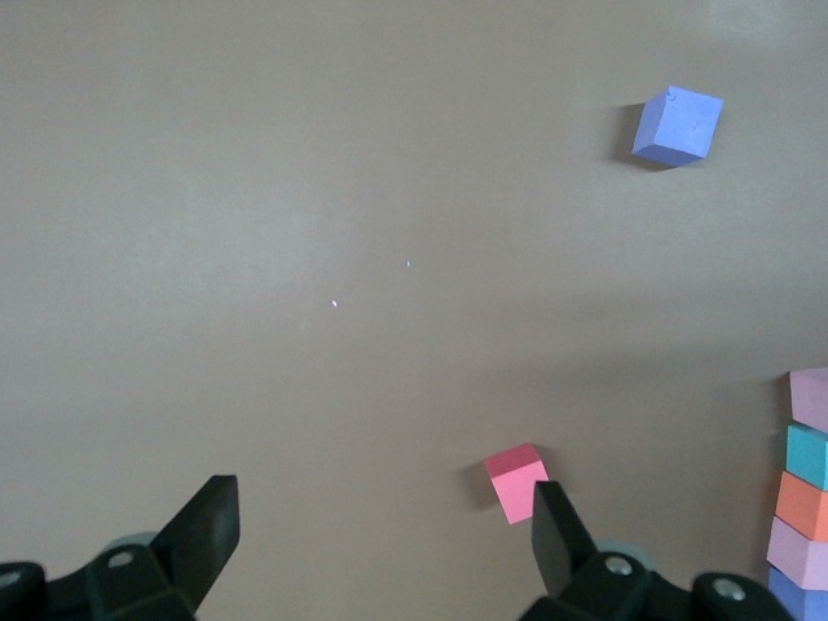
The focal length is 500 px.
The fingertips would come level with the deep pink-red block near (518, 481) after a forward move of 38.8 cm.
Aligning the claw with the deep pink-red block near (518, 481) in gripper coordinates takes 12.2 cm to the right and 15.9 cm down.
